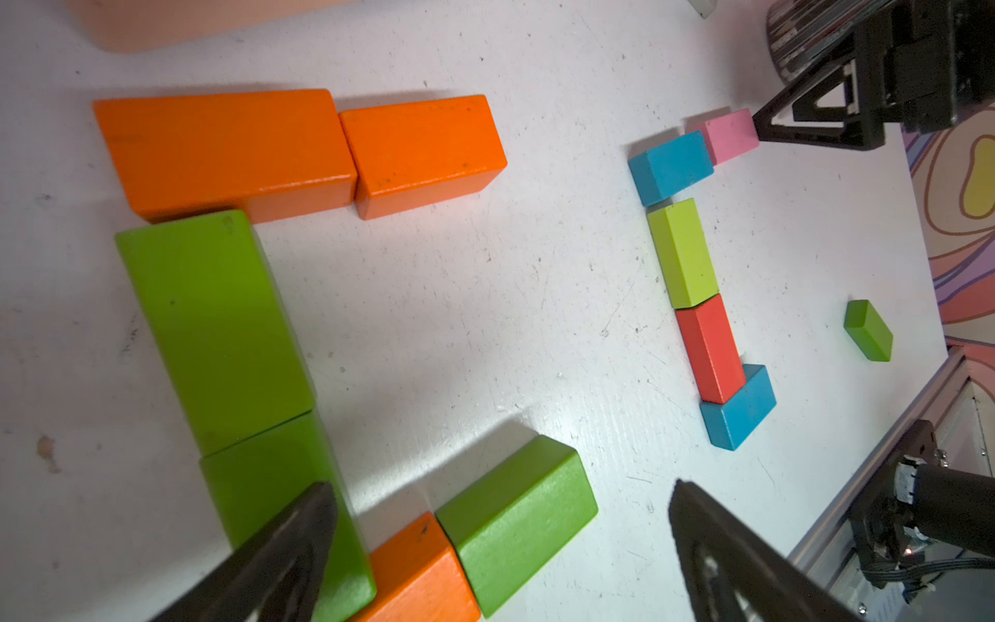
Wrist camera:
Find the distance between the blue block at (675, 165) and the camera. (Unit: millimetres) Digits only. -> 211
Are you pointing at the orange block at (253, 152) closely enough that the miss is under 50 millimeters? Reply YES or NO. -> NO.
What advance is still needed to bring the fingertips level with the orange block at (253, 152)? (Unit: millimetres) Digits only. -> 49
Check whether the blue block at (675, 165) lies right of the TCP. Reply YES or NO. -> YES.
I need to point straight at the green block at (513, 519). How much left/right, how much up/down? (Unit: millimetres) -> 6 right, 39 down
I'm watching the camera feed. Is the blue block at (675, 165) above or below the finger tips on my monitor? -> Above.
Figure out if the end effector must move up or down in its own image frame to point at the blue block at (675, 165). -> up
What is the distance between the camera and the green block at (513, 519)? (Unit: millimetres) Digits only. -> 131
